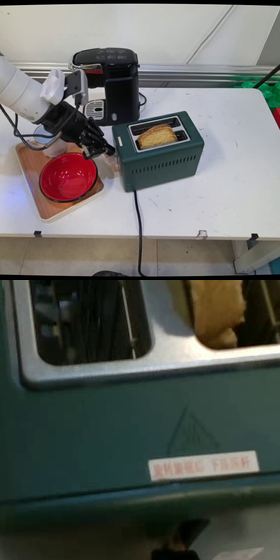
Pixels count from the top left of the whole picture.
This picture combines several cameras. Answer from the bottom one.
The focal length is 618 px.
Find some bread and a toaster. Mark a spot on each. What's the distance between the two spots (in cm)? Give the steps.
Bread: at (216, 283), depth ~ 18.1 cm
Toaster: at (147, 437), depth ~ 17.6 cm
Offset across the image ~ 4.9 cm
Depth offset = 18.1 - 17.6 = 0.5 cm
Total distance = sqrt(offset across the image**2 + depth offset**2) = sqrt(4.9**2 + 0.5**2) = 4.9 cm
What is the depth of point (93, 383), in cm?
18.2
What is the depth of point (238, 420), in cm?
17.8
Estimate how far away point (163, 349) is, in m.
0.18
